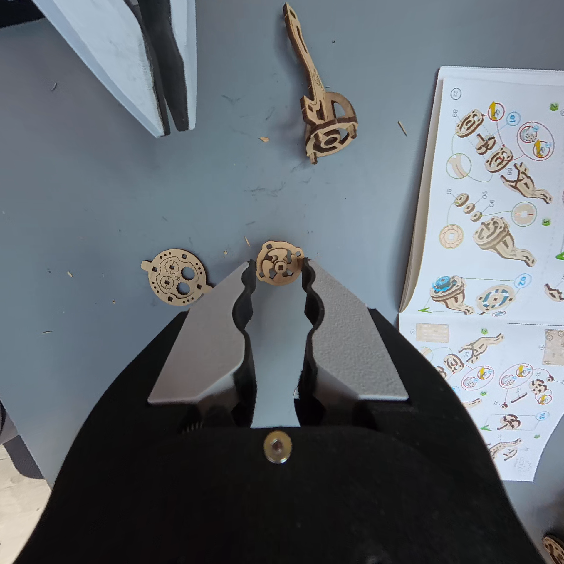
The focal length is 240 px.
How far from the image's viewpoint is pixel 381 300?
0.174 m

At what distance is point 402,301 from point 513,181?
9.6 centimetres

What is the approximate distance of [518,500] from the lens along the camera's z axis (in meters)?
0.217

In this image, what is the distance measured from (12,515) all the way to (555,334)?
7.150 ft

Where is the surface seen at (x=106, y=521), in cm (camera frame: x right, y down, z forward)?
(-3.0, 4.1, 4.1)

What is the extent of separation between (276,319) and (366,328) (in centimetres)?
10.0

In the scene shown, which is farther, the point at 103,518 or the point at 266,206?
the point at 266,206

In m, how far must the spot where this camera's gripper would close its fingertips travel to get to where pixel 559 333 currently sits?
0.212

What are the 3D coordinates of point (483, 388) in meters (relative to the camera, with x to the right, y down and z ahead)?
(0.156, 0.082, 0.183)

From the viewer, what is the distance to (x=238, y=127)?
0.149 meters

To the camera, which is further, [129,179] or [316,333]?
[129,179]

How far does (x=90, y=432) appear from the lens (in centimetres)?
5.6

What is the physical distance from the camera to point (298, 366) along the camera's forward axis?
0.188 meters

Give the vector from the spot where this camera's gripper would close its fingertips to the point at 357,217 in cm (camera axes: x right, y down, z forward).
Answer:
(5.3, -3.1, 0.7)

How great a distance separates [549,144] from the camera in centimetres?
14.2

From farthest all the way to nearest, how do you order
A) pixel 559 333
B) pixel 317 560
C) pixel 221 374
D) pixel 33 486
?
pixel 33 486 → pixel 559 333 → pixel 221 374 → pixel 317 560

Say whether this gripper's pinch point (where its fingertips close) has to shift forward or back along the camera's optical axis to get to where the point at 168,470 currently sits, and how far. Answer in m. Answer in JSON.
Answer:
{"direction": "back", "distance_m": 0.106}

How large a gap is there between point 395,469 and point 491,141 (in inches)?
7.33

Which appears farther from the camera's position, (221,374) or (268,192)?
(268,192)

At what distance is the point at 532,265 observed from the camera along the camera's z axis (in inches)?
5.87

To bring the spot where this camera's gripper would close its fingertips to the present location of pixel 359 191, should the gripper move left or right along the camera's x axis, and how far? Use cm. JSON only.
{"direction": "right", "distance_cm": 5.3}

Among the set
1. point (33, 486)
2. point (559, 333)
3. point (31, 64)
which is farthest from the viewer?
point (33, 486)

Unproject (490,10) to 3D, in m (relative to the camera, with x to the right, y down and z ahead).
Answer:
(0.117, -0.152, 0.133)

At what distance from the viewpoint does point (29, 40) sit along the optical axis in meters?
0.139

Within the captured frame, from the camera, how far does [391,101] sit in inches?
5.68

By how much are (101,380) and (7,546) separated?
6.953ft

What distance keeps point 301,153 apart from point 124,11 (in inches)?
4.09
